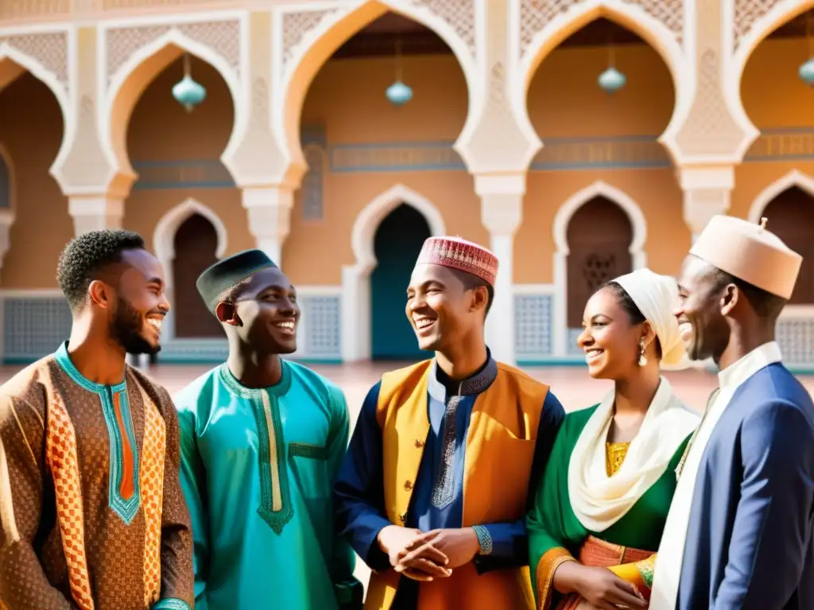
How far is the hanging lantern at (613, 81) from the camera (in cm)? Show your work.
Edge pixels: (602, 89), (620, 71)
True size: about 24.0 cm
Size in the image = sqrt((620 - 602)^2 + (89 - 71)^2) = 25 px
Focal length: about 860 px
Distance = focal length * true size / size in the image = 860 * 24.0 / 25 = 825.6 cm
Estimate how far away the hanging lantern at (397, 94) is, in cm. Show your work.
Edge pixels: (385, 92), (412, 92)
True size: about 27.2 cm
Size in the image = 412 - 385 = 27 px
Distance = focal length * true size / size in the image = 860 * 27.2 / 27 = 866.4 cm
